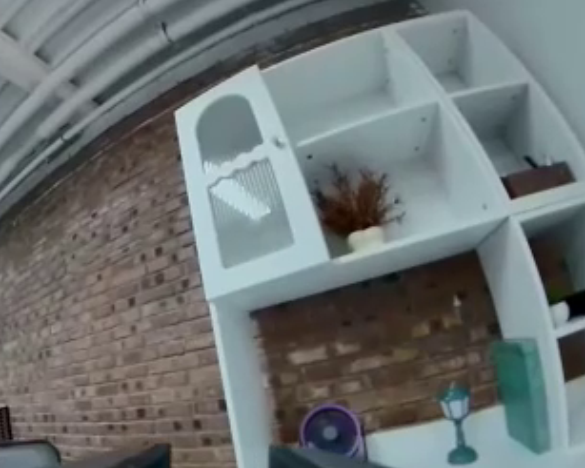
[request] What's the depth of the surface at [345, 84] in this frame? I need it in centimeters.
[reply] 99.8 cm.
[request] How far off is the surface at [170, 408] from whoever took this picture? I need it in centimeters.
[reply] 85.1 cm.
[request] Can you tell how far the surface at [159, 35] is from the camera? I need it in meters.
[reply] 1.141 m.
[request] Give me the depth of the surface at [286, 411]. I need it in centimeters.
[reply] 79.1 cm.
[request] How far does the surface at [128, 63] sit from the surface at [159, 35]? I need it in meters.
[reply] 0.202 m.
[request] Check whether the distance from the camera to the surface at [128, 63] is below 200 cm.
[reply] Yes.
